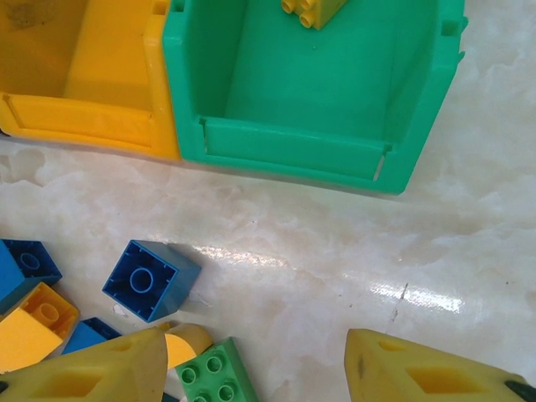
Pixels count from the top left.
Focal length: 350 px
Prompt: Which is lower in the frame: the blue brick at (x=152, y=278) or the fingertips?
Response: the fingertips

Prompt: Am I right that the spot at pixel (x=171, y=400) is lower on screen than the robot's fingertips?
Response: yes

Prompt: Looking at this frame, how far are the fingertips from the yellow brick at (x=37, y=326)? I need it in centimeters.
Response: 16.1 cm

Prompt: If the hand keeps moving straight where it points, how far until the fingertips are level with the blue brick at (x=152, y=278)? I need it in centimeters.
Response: 7.9 cm

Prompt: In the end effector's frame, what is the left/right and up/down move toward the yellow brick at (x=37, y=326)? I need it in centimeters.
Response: left by 12.3 cm / down by 6.9 cm

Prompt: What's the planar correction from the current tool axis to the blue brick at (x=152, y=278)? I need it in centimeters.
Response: left by 5.3 cm / down by 3.5 cm

